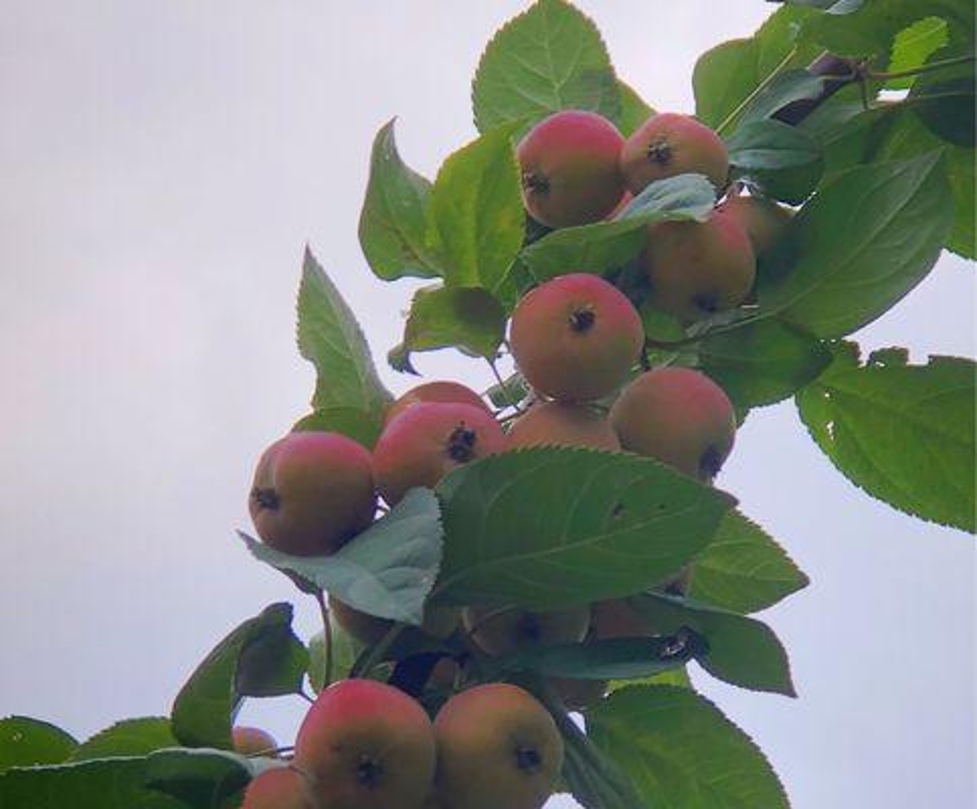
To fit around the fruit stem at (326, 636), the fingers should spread 0.2 cm.
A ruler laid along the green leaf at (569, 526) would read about 6.6 cm.
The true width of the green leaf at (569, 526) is 3.5 cm.
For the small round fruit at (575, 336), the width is 3.3 cm.
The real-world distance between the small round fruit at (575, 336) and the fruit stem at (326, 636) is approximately 9.3 cm.
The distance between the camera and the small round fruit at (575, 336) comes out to 58.7 cm.
